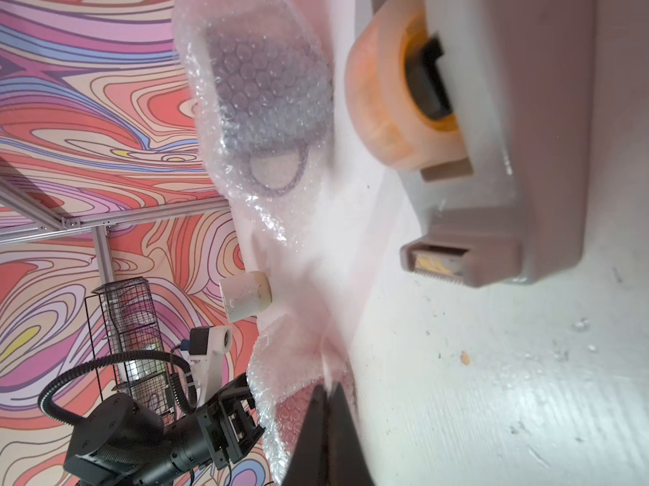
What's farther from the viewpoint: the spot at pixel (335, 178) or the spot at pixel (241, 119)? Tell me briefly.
The spot at pixel (335, 178) is further.
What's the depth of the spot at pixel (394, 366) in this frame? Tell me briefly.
Roughly 22.2 cm.
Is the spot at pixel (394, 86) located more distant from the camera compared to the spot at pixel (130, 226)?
No
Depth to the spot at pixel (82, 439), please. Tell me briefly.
Estimated at 30.2 cm.
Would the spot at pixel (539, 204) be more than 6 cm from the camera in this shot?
Yes
